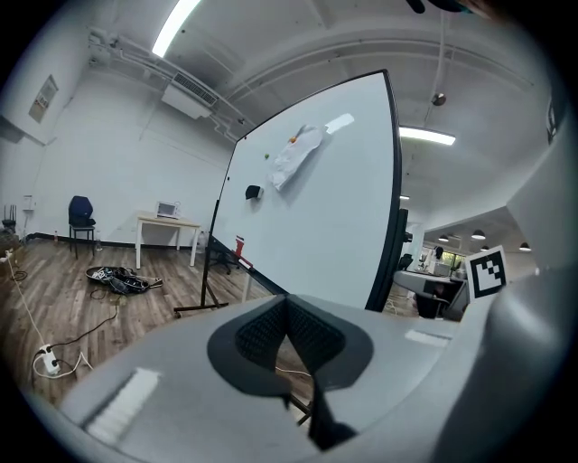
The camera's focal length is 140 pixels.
Query: What's the distance between the small white table located at (167,224) and the surface at (206,216)? Reply in plain English.
Result: The straight-line distance between the small white table located at (167,224) and the surface at (206,216) is 1.47 m.
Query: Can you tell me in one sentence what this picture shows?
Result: A fisheye view past a gripper's dark jaws shows a bright, white-walled room with a wooden floor, a large standing whiteboard, a table, a chair and some cables.
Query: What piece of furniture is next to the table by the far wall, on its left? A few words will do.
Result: A dark blue chair
Query: please estimate depth for the surface at (205,224)
Reply in plain English.
Result: The surface at (205,224) is at a depth of 2.98 m.
Query: Check: the small white table located at (167,224) nearer than 3.7 m to camera? Yes or no?
Result: Yes
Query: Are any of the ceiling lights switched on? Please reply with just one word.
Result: Yes
Query: What's the depth of the surface at (195,200) in this frame? Reply in plain English.
Result: The depth of the surface at (195,200) is 2.67 m.
